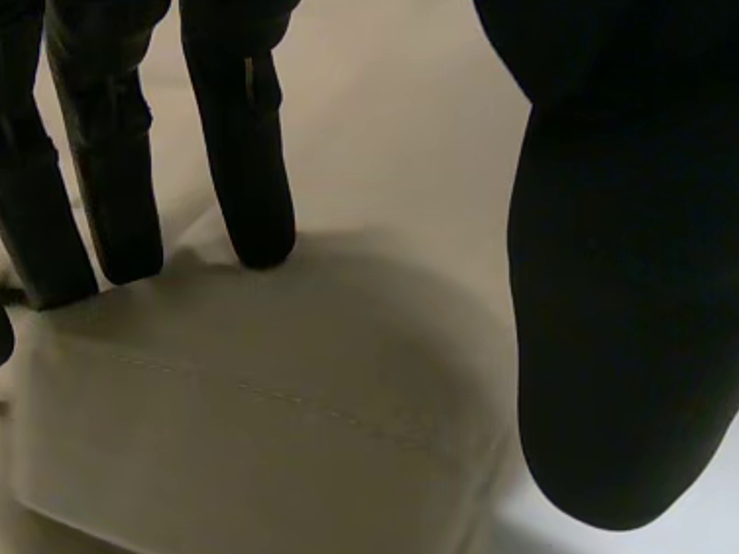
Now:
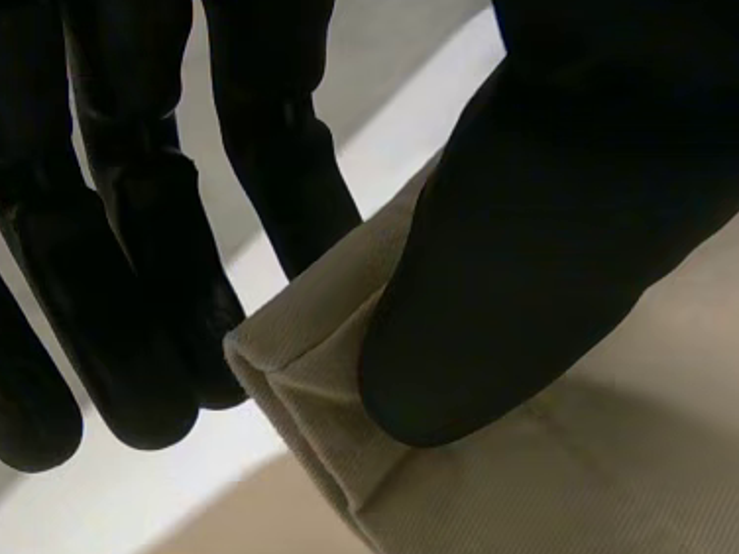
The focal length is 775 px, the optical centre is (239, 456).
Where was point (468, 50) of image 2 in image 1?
out of view
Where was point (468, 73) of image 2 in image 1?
out of view
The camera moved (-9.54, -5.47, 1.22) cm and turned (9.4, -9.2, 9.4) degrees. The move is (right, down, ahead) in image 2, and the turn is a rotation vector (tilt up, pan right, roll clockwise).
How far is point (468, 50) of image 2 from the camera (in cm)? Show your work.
Same point in image 1: out of view, so can't triangulate
Depth by eye: about 79.1 cm
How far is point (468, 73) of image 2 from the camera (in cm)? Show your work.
Same point in image 1: out of view, so can't triangulate
Depth by eye: about 73.1 cm
